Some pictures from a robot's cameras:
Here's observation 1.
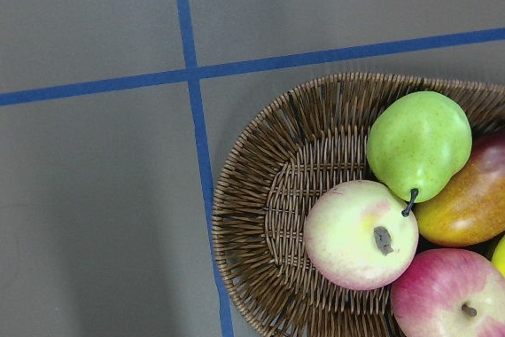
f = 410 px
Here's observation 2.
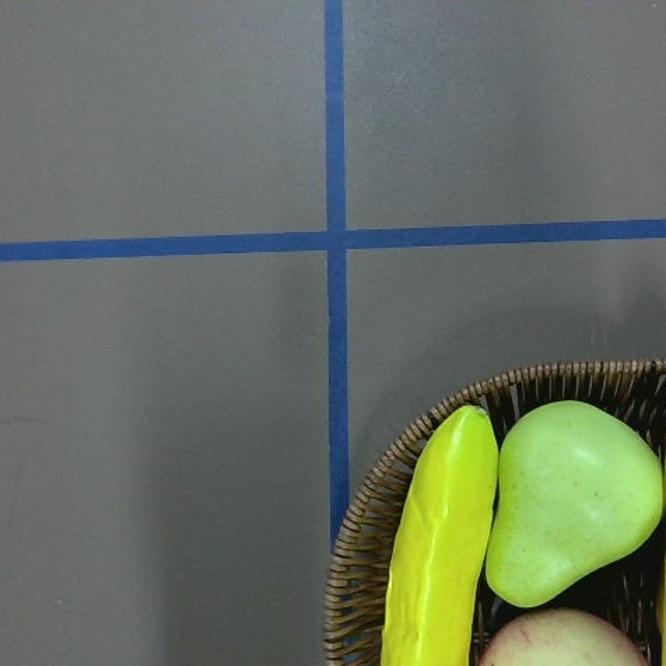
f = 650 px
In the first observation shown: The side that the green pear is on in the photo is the right.
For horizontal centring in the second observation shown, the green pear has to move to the left.
